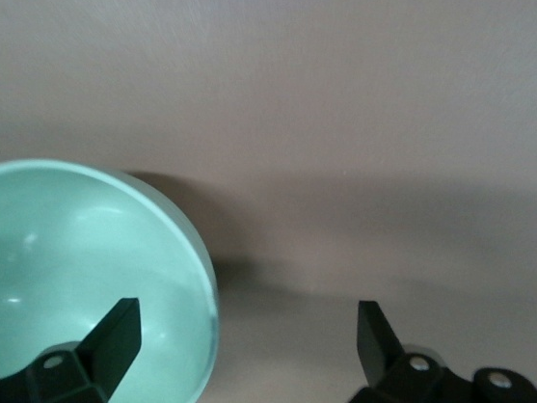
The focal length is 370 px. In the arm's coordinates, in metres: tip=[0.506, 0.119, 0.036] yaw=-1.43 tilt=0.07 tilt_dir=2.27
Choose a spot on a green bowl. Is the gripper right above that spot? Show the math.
Green bowl: at (67, 238)
Spot straight below the gripper: (261, 269)
Offset right in the image: about -0.104 m
Offset up in the image: about 0.020 m
Image right, in the arm's axes = (cos(yaw), sin(yaw)) = (cos(-1.43), sin(-1.43)) = (0.140, -0.990)
Image up, in the arm's axes = (-sin(yaw), cos(yaw)) = (0.990, 0.140)
Move = offset right * image right + offset up * image up = -0.104 * (0.140, -0.990) + 0.020 * (0.990, 0.140) = (0.005, 0.106) m
Target = tip + move = (0.506, 0.119) + (0.005, 0.106) = (0.511, 0.225) m
Length of the move = sqrt(0.005^2 + 0.106^2) = 0.106 m
Lined up (within 0.02 m)? 0.106 >= 0.02, so no
